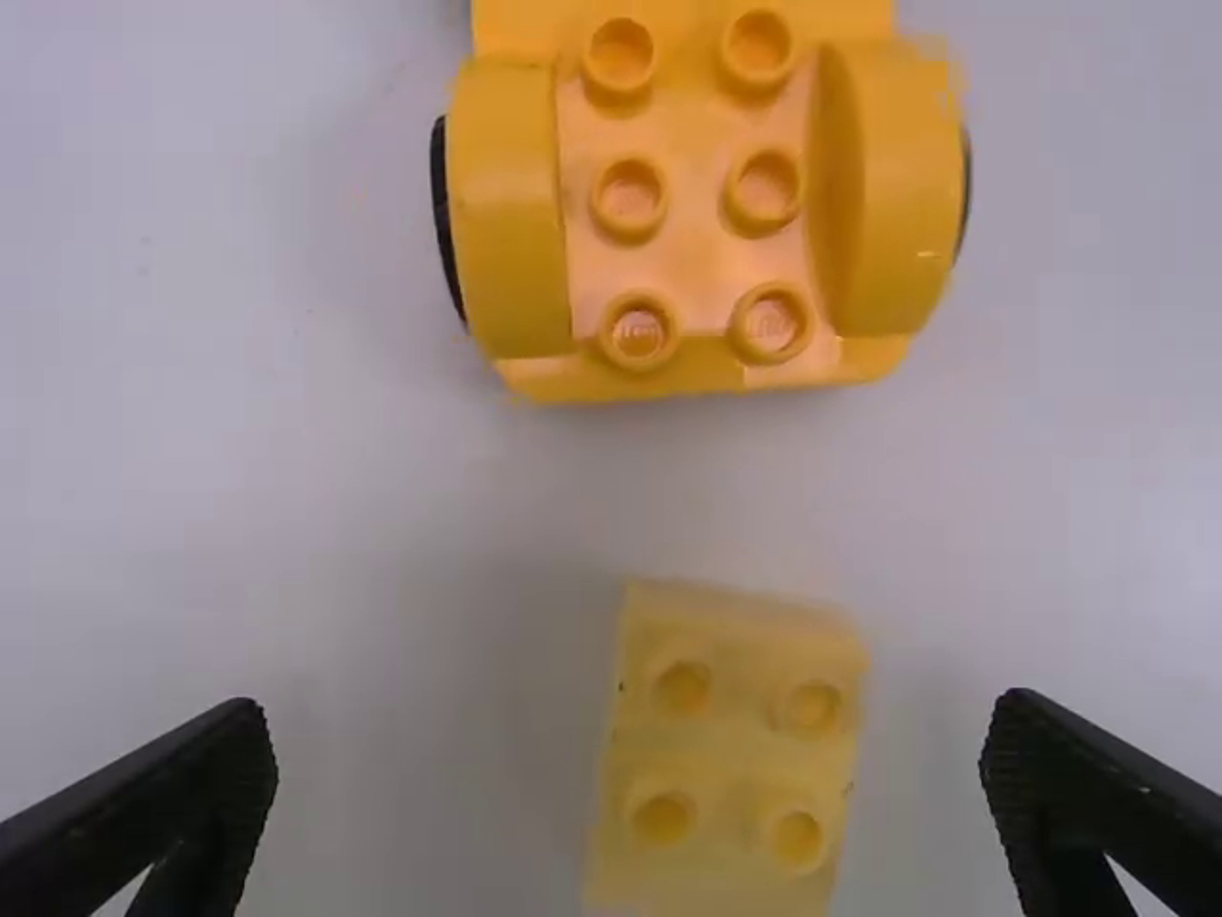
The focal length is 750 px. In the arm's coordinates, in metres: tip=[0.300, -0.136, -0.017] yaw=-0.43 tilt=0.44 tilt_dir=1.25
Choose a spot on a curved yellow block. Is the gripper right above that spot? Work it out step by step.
Curved yellow block: pixel (506, 228)
Going straight down, the gripper lands at: (631, 736)
Offset right in the picture ≈ -0.012 m
Offset up in the picture ≈ 0.059 m
Picture right, in the arm's axes = (cos(yaw), sin(yaw)) = (cos(-0.43), sin(-0.43)) = (0.909, -0.417)
Picture up, in the arm's axes = (-sin(yaw), cos(yaw)) = (0.417, 0.909)
Move = offset right · picture right + offset up · picture up = -0.012 · (0.909, -0.417) + 0.059 · (0.417, 0.909) = (0.014, 0.059) m
Goal = tip + move = (0.300, -0.136) + (0.014, 0.059) = (0.314, -0.077) m
Distance to move = √(0.014² + 0.059²) = 0.061 m
Lined up (within 0.02 m)? 0.061 ≥ 0.02, so no
